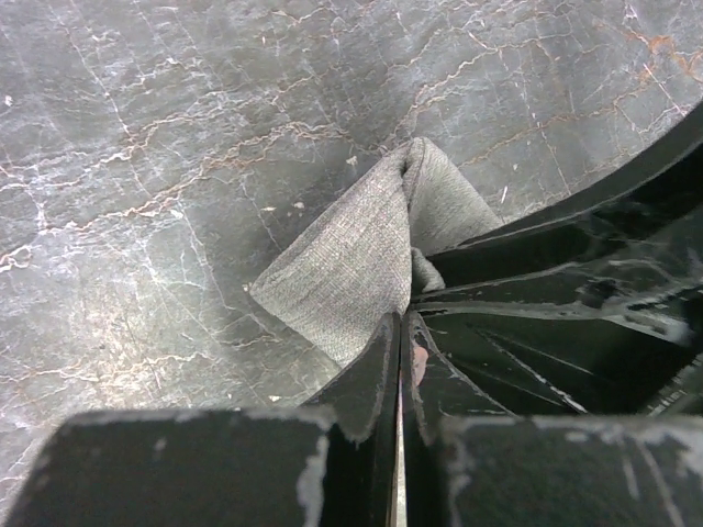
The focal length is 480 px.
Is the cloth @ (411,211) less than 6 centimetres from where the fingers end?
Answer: yes
